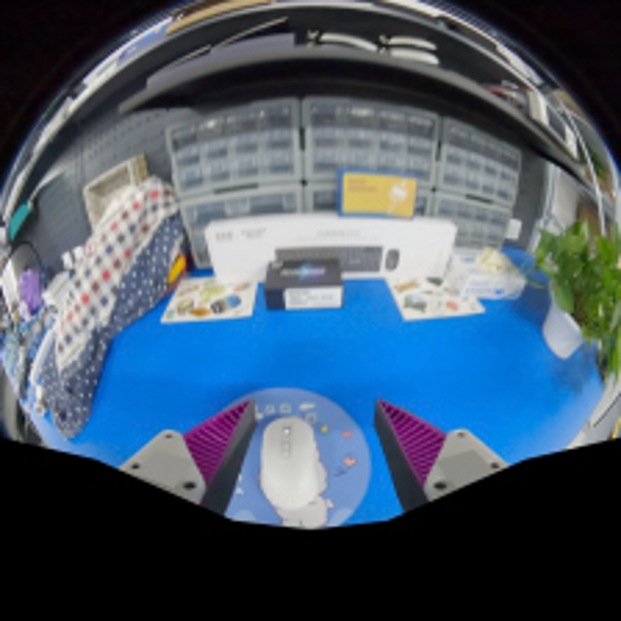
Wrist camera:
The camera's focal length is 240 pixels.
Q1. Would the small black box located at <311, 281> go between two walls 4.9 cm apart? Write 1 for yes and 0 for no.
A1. 0

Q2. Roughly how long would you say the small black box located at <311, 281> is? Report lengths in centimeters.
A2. 13.9 cm.

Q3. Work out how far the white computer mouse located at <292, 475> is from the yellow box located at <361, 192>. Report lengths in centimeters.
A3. 44.5 cm.

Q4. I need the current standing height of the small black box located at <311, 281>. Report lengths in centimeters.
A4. 5.3 cm.

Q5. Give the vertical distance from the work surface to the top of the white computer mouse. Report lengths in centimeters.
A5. 2.5 cm.

